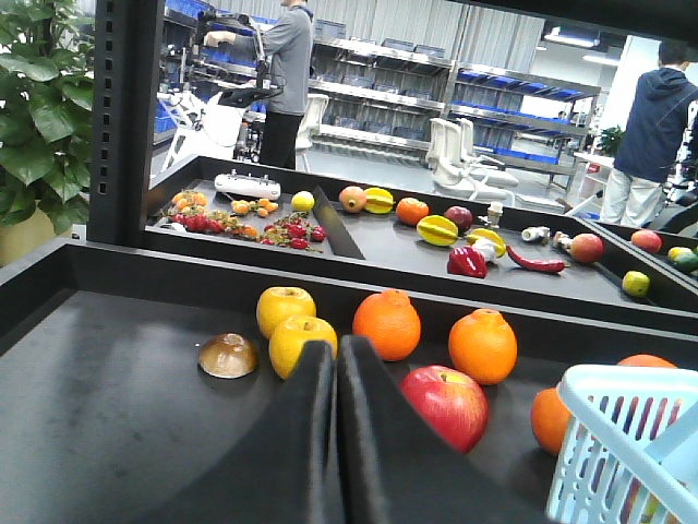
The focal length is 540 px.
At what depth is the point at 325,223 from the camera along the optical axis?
138.0cm

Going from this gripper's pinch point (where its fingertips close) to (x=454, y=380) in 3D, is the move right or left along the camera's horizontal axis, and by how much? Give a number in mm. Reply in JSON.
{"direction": "right", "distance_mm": 124}

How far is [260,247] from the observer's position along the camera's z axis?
920 millimetres

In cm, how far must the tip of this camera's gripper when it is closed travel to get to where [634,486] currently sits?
39.1

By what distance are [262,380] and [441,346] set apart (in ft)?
1.010

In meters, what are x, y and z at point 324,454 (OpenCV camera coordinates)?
(-0.002, 0.030, 0.076)

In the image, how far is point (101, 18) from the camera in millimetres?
732

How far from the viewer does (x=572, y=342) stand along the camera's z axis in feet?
2.844

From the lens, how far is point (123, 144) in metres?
0.811

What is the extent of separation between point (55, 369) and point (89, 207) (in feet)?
0.957

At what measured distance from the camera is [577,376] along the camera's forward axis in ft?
1.574

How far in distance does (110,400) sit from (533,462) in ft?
1.540

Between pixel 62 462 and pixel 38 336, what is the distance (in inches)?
9.21

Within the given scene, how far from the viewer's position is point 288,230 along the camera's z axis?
1.209 metres

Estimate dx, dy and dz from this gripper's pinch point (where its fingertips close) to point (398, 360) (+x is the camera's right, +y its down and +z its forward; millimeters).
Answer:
(84, 143, 660)

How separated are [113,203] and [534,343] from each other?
68.3cm

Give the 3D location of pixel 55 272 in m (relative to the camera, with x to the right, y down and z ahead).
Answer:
(-0.401, 0.044, 0.767)

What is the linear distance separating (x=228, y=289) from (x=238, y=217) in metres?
0.519

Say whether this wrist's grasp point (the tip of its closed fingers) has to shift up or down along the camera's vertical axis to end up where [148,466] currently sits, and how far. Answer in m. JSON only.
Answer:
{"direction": "down", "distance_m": 0.176}

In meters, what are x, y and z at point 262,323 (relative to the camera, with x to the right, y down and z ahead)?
(-0.108, 0.115, 0.750)

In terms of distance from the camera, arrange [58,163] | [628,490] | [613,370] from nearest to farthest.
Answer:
[628,490], [613,370], [58,163]

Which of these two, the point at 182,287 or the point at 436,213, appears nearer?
the point at 182,287

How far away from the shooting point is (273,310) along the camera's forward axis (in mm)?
738

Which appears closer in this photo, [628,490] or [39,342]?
[628,490]

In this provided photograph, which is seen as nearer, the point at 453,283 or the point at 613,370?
the point at 613,370

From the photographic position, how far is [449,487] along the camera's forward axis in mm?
65

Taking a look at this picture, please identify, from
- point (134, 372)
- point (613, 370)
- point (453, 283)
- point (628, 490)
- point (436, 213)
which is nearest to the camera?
point (628, 490)
